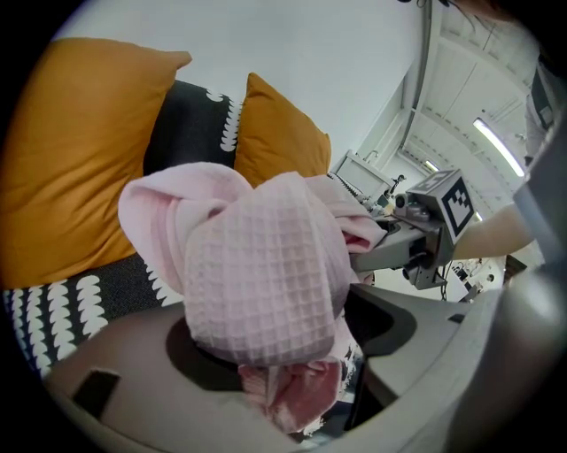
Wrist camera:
Estimate the distance from the camera to the spot at pixel (x=296, y=153). Spell it out. Answer: Three hundred twenty-four millimetres.
Depth of the spot at pixel (x=395, y=160) from the viewer? Spell it out. Answer: Two thousand eight hundred eighty-eight millimetres.
camera to the spot at pixel (x=183, y=137) distance pls
Spell it out. Answer: Two hundred twenty-five millimetres.
From the camera's viewpoint, is the spot at pixel (x=382, y=179) closer in than the spot at pixel (x=380, y=141)? Answer: Yes.
Guess how far the spot at pixel (x=401, y=150) is from the lens. Spell it out. Answer: Two thousand seven hundred twenty-two millimetres.
Has the spot at pixel (x=250, y=151) got more than 100 millimetres of space between it and the camera? Answer: Yes.
Distance between the spot at pixel (x=296, y=153) and the spot at pixel (x=382, y=179) please
Spell it out. Answer: One thousand thirty-six millimetres.
